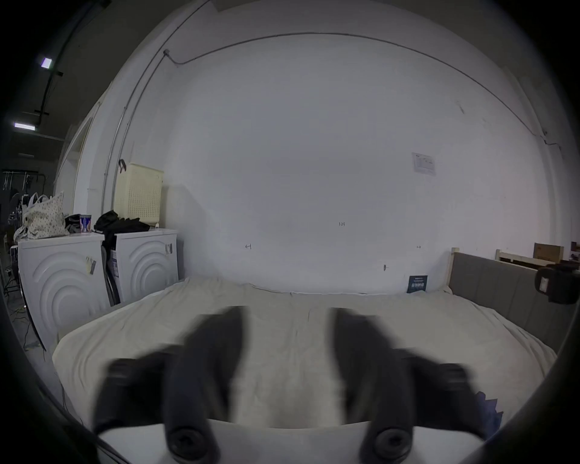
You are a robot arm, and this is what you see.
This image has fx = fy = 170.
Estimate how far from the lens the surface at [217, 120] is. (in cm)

about 123.0 cm

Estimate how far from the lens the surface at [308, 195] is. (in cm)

about 114.4 cm

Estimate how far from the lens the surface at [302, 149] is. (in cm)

about 113.5 cm

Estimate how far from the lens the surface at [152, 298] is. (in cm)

about 67.5 cm

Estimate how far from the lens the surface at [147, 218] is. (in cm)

about 107.2 cm

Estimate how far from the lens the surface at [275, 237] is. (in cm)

about 118.7 cm

